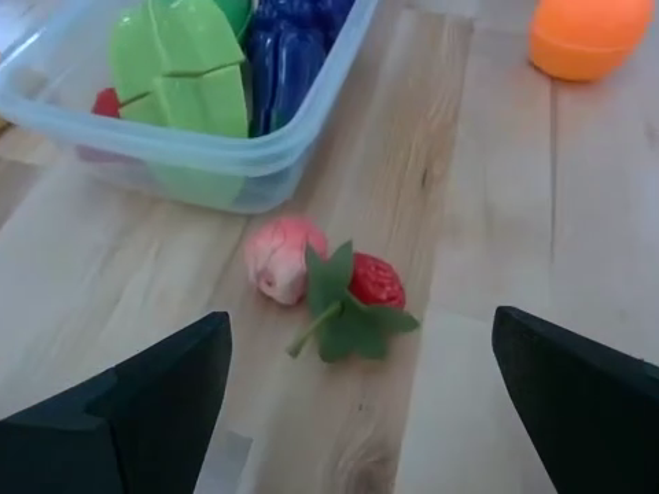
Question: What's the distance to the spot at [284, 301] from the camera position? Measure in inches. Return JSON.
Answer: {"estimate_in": 6.1}

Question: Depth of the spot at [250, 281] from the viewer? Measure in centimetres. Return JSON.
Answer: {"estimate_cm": 16.5}

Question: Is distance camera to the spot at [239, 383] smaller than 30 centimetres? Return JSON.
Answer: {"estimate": true}

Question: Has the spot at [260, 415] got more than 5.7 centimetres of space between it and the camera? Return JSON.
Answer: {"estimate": true}

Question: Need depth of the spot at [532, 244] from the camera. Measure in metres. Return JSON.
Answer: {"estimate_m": 0.176}

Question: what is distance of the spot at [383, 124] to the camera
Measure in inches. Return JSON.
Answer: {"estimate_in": 8.5}

